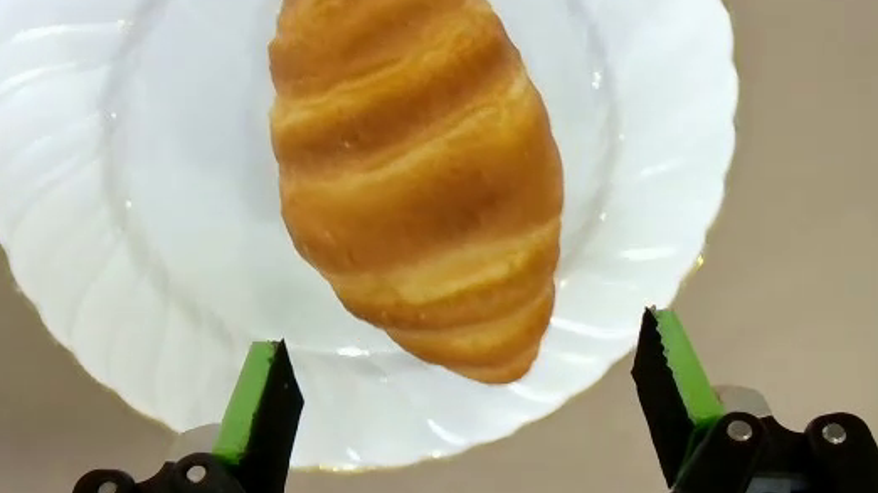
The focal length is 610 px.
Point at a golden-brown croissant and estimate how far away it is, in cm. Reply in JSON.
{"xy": [411, 133], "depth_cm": 12.6}
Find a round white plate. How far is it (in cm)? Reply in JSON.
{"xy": [93, 98], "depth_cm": 14.4}
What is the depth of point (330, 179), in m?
0.132
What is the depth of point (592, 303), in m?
0.195
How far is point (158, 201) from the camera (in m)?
0.161
